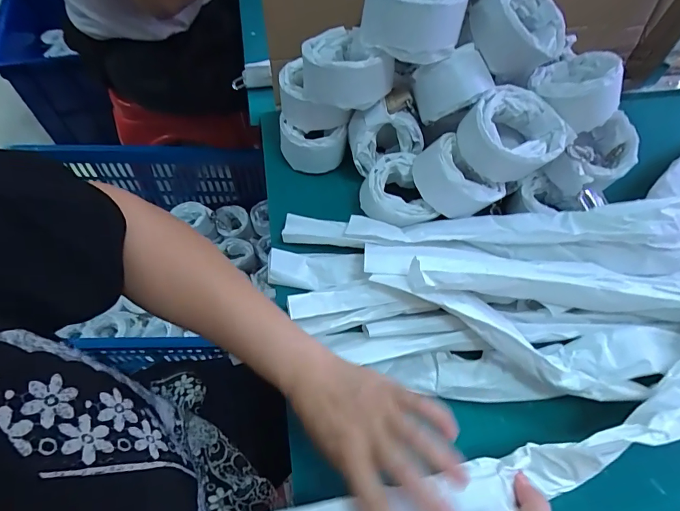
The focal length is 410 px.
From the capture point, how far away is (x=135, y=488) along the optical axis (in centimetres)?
21.8

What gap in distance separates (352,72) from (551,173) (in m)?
0.277

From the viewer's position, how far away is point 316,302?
40.7 cm

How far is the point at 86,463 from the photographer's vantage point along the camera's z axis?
0.666 ft

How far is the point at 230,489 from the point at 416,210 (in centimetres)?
35.0

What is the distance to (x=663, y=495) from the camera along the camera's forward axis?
380 mm

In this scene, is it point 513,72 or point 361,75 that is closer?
point 361,75

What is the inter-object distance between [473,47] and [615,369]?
35.8 centimetres

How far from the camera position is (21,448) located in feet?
0.594

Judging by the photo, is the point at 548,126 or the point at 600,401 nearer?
the point at 600,401

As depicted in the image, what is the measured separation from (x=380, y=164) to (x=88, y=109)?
1261 mm

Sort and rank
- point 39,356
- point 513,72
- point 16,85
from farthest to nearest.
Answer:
point 16,85, point 513,72, point 39,356

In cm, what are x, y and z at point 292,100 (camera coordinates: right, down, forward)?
(-5.6, -18.3, 48.1)

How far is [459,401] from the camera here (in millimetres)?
398

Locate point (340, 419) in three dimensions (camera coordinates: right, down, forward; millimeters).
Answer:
(1, 119, 297)

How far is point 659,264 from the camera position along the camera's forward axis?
1.467 feet

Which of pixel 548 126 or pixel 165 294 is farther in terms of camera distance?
pixel 548 126

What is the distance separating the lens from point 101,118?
1358 mm

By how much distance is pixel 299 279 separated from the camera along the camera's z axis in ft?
1.478

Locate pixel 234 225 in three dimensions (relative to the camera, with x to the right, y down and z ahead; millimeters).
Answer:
(-302, -85, 1171)

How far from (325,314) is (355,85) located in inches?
9.45

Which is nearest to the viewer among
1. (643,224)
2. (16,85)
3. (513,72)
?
(643,224)

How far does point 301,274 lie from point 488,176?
0.238 metres
